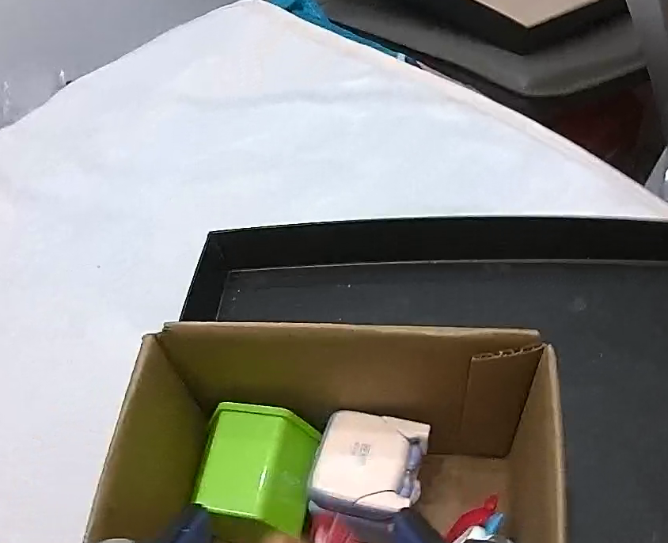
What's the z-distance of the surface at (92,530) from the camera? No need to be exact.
Roughly 7 inches.
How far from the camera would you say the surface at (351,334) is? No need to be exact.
Roughly 8 inches.
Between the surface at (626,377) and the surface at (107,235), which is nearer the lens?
The surface at (626,377).
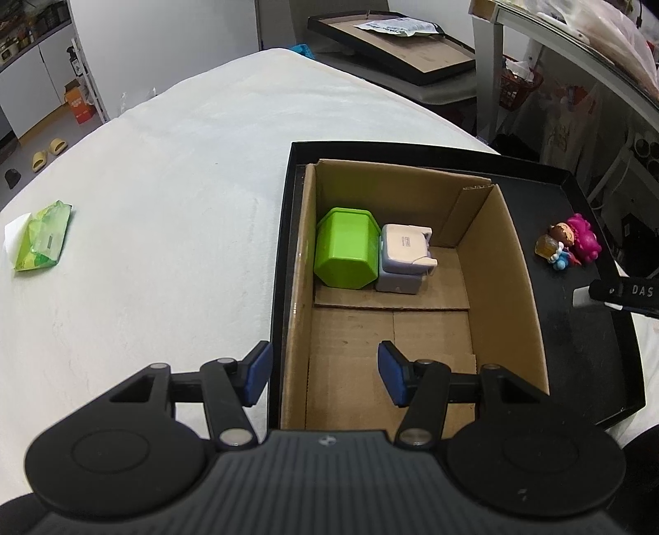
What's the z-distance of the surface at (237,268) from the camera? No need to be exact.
Roughly 11 inches.
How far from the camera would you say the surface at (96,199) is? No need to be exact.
Roughly 13 inches.
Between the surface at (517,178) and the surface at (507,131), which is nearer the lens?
The surface at (517,178).
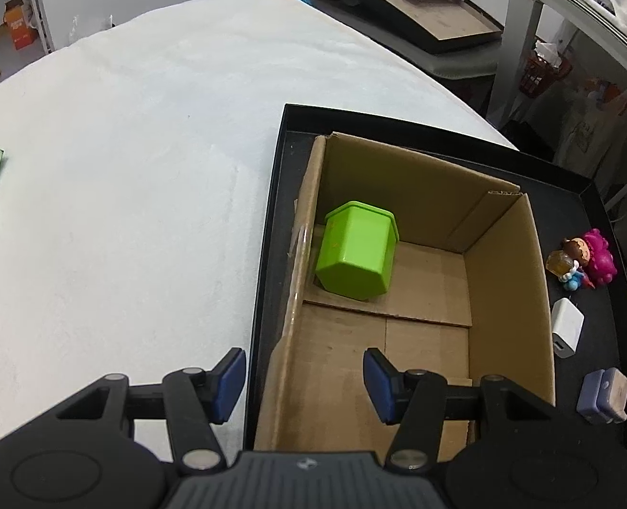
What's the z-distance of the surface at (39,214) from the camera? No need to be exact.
Roughly 10 inches.
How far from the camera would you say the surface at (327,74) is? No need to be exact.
Roughly 16 inches.
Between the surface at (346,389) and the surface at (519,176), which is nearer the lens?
The surface at (346,389).
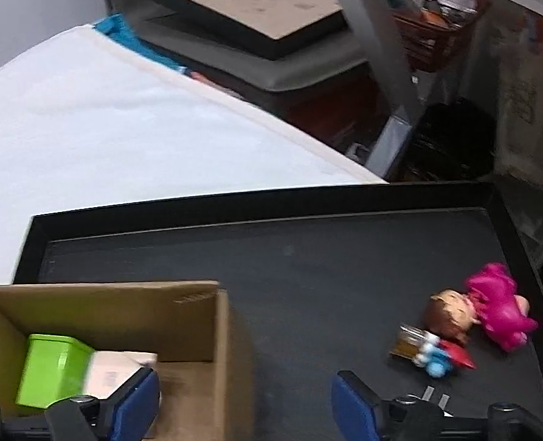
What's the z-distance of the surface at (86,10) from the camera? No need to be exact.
Roughly 60 inches.
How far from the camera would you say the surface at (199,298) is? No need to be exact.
Roughly 9 inches.
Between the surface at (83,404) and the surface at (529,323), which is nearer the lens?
The surface at (83,404).
